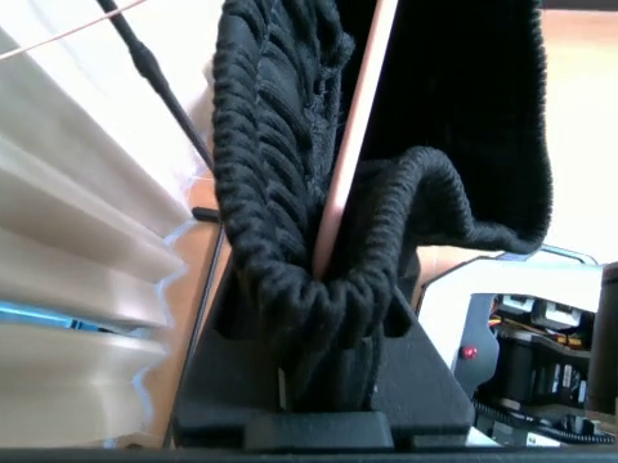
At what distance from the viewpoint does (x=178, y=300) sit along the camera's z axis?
134.3cm

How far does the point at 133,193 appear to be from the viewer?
1.01m

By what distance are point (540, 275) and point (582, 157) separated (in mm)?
577

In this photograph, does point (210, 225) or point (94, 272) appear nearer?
point (94, 272)

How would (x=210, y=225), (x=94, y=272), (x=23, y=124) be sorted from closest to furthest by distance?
(x=23, y=124) < (x=94, y=272) < (x=210, y=225)

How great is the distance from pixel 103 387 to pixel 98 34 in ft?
2.71

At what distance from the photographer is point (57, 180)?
0.75m

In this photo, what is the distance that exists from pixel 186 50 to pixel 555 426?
1.22 meters

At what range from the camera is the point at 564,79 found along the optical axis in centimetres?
148.4

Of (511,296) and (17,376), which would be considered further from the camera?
(511,296)

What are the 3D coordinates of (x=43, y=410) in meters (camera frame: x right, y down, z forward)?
(-0.554, 0.375, 0.817)

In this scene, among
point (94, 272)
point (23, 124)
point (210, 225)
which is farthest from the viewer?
point (210, 225)

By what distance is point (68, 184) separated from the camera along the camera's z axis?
2.568 ft

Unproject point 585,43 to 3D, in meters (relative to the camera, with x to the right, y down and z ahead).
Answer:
(0.928, -0.640, 1.517)

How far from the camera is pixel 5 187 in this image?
63.2cm

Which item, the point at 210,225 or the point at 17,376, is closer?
the point at 17,376

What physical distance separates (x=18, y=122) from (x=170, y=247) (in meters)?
0.71

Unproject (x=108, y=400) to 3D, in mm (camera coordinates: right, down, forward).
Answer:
(-525, 445, 1050)

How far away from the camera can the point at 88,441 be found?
0.97 m

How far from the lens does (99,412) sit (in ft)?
3.34

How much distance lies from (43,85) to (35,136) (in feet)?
0.29

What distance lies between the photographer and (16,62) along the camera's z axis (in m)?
0.60

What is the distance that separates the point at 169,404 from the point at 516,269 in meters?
1.04
